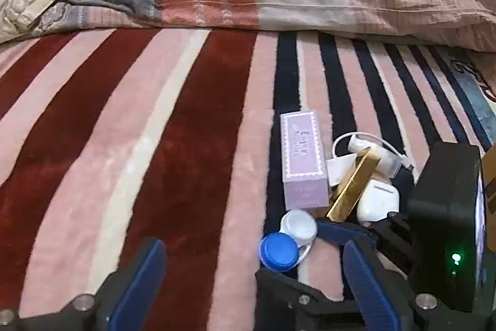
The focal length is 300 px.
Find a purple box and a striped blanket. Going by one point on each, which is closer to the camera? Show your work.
Purple box: at (304, 164), depth: about 25.4 cm
Striped blanket: at (16, 178), depth: about 22.2 cm
Depths: 22.2 < 25.4
Closer to the camera: striped blanket
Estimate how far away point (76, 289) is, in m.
0.179
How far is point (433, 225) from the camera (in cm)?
10.2
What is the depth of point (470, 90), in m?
0.478
